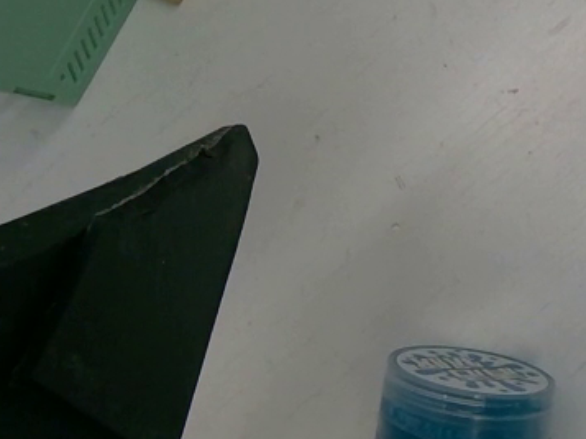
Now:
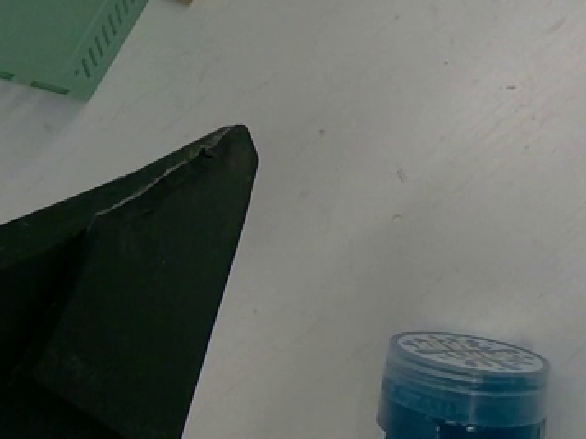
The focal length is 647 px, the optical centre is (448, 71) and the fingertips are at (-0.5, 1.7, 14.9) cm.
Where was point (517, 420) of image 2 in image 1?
out of view
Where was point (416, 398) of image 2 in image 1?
[415, 422]
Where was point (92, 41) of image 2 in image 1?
[78, 45]
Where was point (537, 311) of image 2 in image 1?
[541, 323]
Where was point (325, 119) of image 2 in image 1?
[321, 123]
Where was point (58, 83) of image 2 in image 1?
[43, 88]
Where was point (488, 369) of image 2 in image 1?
[491, 391]
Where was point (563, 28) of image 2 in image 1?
[567, 29]
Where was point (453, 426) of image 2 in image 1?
out of view
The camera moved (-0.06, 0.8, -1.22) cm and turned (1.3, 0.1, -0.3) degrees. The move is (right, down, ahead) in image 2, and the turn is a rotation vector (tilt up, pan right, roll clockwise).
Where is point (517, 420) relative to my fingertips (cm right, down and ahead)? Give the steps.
Match in image 1: out of view, so can't triangulate
Depth ≈ 22.5 cm
Right of the camera = (x − centre x) × depth ÷ focal length = (517 − 448) × 22.5 ÷ 647 = 2.4 cm
Down from the camera = (y − centre y) × depth ÷ focal length = (420 − 71) × 22.5 ÷ 647 = 12.1 cm
Offset = (right, down, depth) − fingertips = (2.4, 12.1, 22.5) − (-0.5, 1.7, 14.9) = (2.9, 10.4, 7.6) cm
Would closing now pinch that exact spot? no
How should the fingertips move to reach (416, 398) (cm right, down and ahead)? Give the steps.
Match in image 1: (415, 422)
Lens distortion: small
Corrected for the turn = (415, 422) rotated by (-1.3, -0.1, 0.3) degrees = (412, 441)
Shift in y = 441 − 398 = 43 px
Pixels from centre = 441 − 71 = 370 px
Depth = (focal length × move down − pixels from centre × move ahead) ÷ shift = (647 × 0.8 − 370 × (-1.22)) ÷ 43 = (517.6 − (-451.4)) ÷ 43 = 969 ÷ 43 = 22.5 cm
Right of the camera ≈ -1.2 cm
Down from the camera ≈ 11.5 cm
Offset = (right, down, depth) − fingertips = (-1.2, 11.5, 22.5) − (-0.5, 1.7, 14.9) = (-0.7, 9.8, 7.6) cm
Would closing now pinch that exact spot? no
